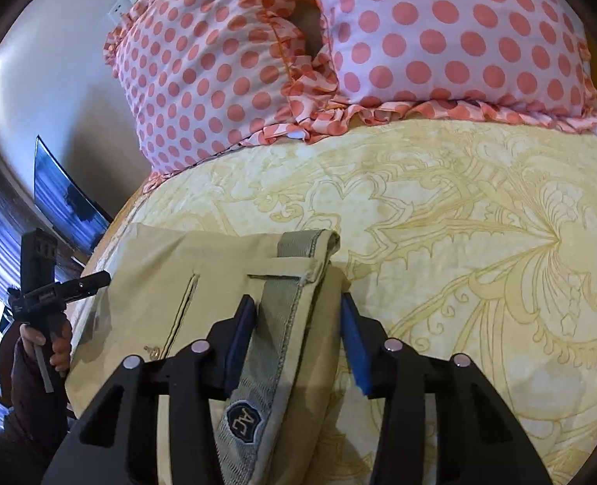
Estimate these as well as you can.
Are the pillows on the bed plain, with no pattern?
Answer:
No, they have polka dots.
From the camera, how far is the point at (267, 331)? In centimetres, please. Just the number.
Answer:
10.7
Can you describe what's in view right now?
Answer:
A folded khaki fabric item with a zipper and a grey strip lies on a bed with a yellow patterned cover and polka-dot pillows, with black gripper fingers in front and a hand holding a black device at the left.
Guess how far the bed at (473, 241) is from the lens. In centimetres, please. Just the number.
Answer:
11.2
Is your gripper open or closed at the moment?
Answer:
It's open.
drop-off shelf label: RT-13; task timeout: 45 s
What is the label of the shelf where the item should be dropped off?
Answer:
The drop-off shelf label is RT-13.
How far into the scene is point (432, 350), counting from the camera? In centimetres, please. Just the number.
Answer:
9.0
